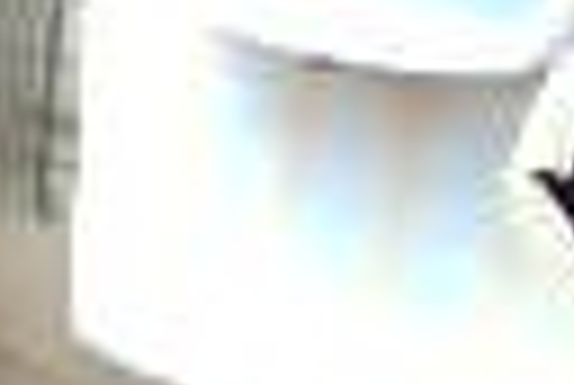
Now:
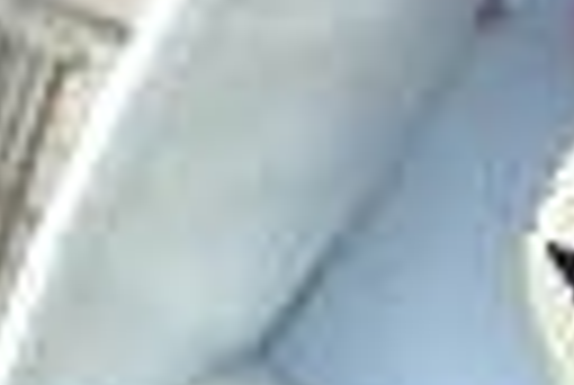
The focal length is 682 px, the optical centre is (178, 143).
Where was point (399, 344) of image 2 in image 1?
out of view
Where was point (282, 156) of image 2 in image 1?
out of view
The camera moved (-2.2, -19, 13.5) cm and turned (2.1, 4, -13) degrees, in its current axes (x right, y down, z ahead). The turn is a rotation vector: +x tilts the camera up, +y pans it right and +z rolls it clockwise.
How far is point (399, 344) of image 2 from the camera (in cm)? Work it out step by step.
Match in image 1: out of view, so can't triangulate
Depth by eye ≈ 23.2 cm
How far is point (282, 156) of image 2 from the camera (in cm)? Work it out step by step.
Match in image 1: out of view, so can't triangulate
Depth by eye ≈ 16.4 cm
